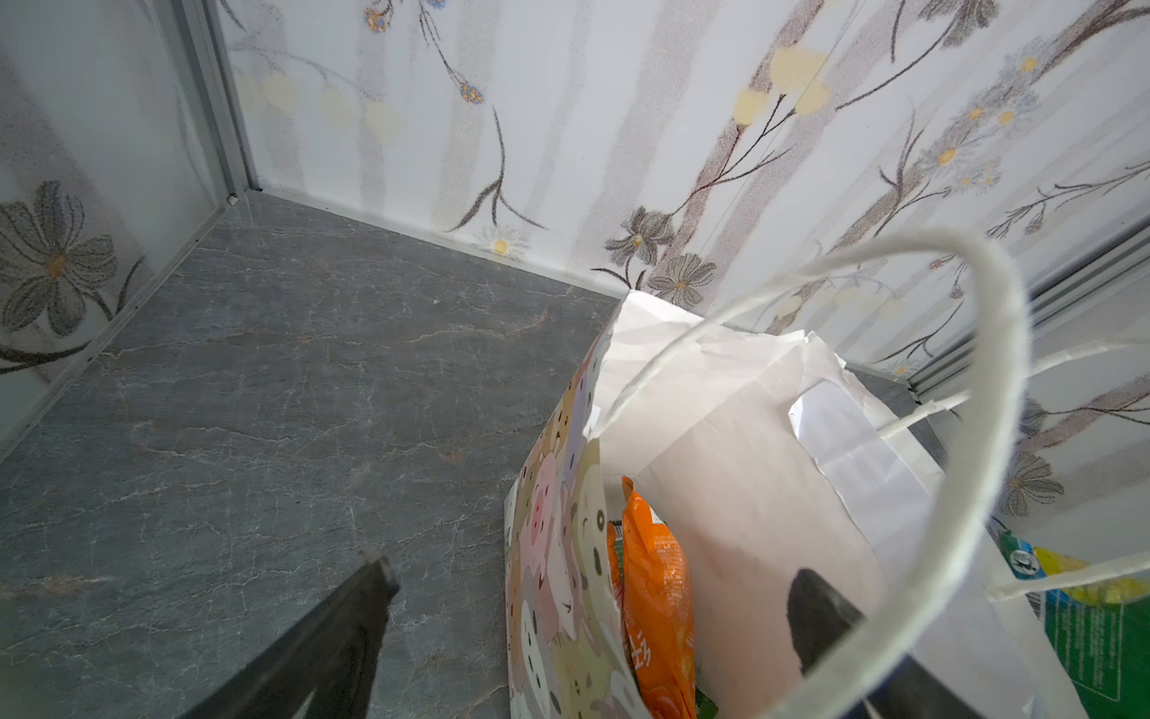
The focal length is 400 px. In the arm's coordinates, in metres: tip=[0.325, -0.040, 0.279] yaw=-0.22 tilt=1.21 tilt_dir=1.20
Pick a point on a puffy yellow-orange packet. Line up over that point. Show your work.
Puffy yellow-orange packet: at (656, 580)
Going straight down, the gripper lands at: (439, 682)
Gap right in the picture: about 0.091 m
Gap up in the picture: about 0.035 m
Picture right, in the arm's axes = (cos(yaw), sin(yaw)) = (cos(-0.22), sin(-0.22)) = (0.976, -0.218)
Picture up, in the arm's axes = (-sin(yaw), cos(yaw)) = (0.218, 0.976)
Move = gap right * picture right + gap up * picture up = 0.091 * (0.976, -0.218) + 0.035 * (0.218, 0.976) = (0.096, 0.014) m
Goal = tip + move = (0.325, -0.040) + (0.096, 0.014) = (0.421, -0.026) m
Distance to move = sqrt(0.096^2 + 0.014^2) = 0.097 m
Lined up before the move (within 0.02 m)? 0.097 >= 0.02, so no
